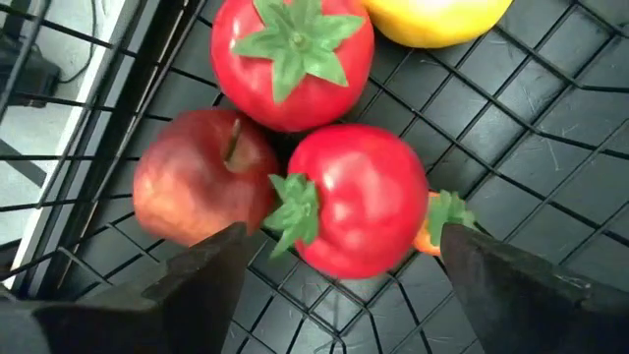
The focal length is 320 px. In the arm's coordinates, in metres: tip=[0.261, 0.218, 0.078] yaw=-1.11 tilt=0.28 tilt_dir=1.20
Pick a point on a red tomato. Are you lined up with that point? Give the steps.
Red tomato: at (358, 202)
Spot straight below the gripper: (350, 225)
Gap right in the picture ≈ 0.003 m
Gap up in the picture ≈ 0.009 m
Picture right, in the arm's axes = (cos(yaw), sin(yaw)) = (cos(-1.11), sin(-1.11)) = (0.445, -0.896)
Picture up, in the arm's axes = (-sin(yaw), cos(yaw)) = (0.896, 0.445)
Move = gap right × picture right + gap up × picture up = 0.003 × (0.445, -0.896) + 0.009 × (0.896, 0.445) = (0.009, 0.001) m
Goal = tip + move = (0.261, 0.218) + (0.009, 0.001) = (0.270, 0.219) m
Distance to move = √(0.009² + 0.001²) = 0.009 m
Lined up (within 0.02 m)? 0.009 < 0.02, so yes
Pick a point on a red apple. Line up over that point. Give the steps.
Red apple: at (200, 187)
Spot straight below the gripper: (350, 225)
Gap right in the picture ≈ -0.063 m
Gap up in the picture ≈ 0.013 m
Picture right, in the arm's axes = (cos(yaw), sin(yaw)) = (cos(-1.11), sin(-1.11)) = (0.445, -0.896)
Picture up, in the arm's axes = (-sin(yaw), cos(yaw)) = (0.896, 0.445)
Move = gap right × picture right + gap up × picture up = -0.063 × (0.445, -0.896) + 0.013 × (0.896, 0.445) = (-0.016, 0.062) m
Goal = tip + move = (0.261, 0.218) + (-0.016, 0.062) = (0.245, 0.280) m
Distance to move = √((-0.016)² + 0.062²) = 0.064 m
Lined up to begin with (within 0.02 m)? 0.064 ≥ 0.02, so no
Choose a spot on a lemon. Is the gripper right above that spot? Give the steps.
Lemon: at (433, 19)
Spot straight below the gripper: (350, 225)
Gap right in the picture ≈ 0.032 m
Gap up in the picture ≈ 0.081 m
Picture right, in the arm's axes = (cos(yaw), sin(yaw)) = (cos(-1.11), sin(-1.11)) = (0.445, -0.896)
Picture up, in the arm's axes = (-sin(yaw), cos(yaw)) = (0.896, 0.445)
Move = gap right × picture right + gap up × picture up = 0.032 × (0.445, -0.896) + 0.081 × (0.896, 0.445) = (0.087, 0.007) m
Goal = tip + move = (0.261, 0.218) + (0.087, 0.007) = (0.348, 0.225) m
Distance to move = √(0.087² + 0.007²) = 0.087 m
Lined up (within 0.02 m)? 0.087 ≥ 0.02, so no
